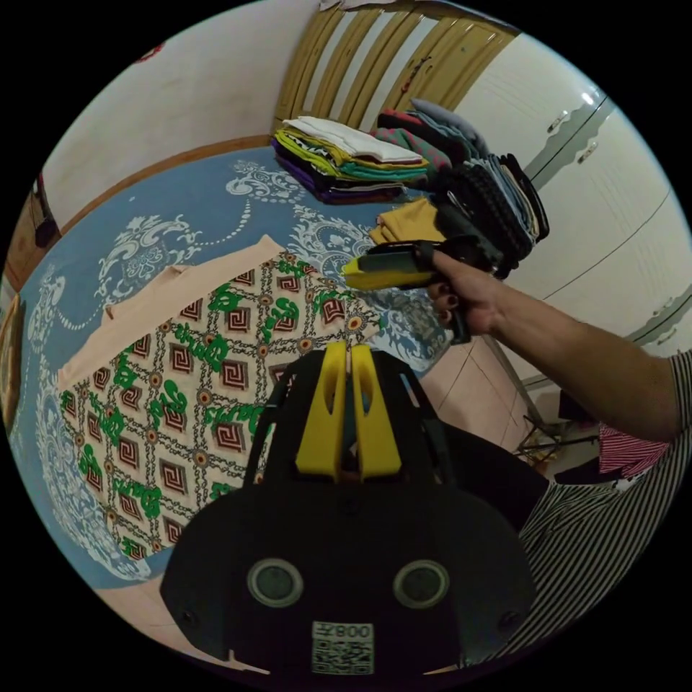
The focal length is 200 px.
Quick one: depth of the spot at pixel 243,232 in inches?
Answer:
About 20.3 inches
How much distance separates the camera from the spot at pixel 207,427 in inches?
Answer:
About 12.8 inches
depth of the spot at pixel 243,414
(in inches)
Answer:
About 13.9 inches
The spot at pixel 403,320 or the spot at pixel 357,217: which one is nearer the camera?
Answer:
The spot at pixel 403,320
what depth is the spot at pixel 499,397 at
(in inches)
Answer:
About 71.2 inches
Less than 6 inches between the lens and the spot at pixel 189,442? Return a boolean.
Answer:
False
